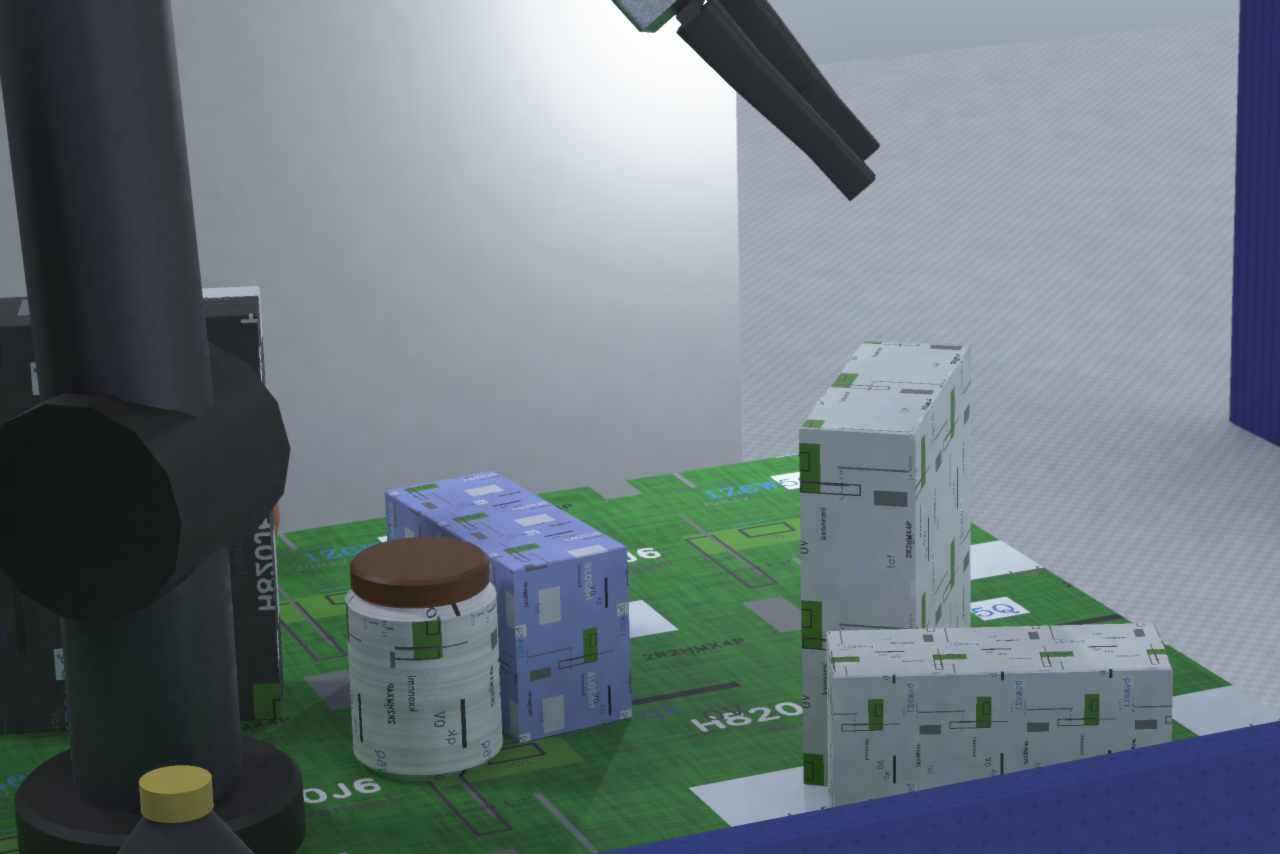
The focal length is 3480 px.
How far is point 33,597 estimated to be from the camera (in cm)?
162.5

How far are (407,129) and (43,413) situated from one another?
2.553 feet

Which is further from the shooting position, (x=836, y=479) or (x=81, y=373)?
(x=836, y=479)

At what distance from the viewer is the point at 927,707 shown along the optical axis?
5.381 ft

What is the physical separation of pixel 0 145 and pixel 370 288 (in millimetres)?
273

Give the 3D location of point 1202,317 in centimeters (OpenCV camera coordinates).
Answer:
(81.8, -15.9, 506.6)

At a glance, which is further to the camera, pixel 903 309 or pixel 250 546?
pixel 903 309

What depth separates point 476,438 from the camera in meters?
2.418

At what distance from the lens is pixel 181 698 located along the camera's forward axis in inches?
64.97

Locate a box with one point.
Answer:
(537,599)

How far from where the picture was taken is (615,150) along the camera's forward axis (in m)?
2.401

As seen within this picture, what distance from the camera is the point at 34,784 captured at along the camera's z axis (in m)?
1.700

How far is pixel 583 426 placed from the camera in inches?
96.37

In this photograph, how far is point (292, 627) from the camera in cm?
200.0

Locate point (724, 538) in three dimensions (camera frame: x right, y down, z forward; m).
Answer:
(0.052, 0.068, 2.128)

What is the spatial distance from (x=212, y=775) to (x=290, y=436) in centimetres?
71.3

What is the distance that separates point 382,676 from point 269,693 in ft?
0.397

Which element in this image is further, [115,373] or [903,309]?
[903,309]
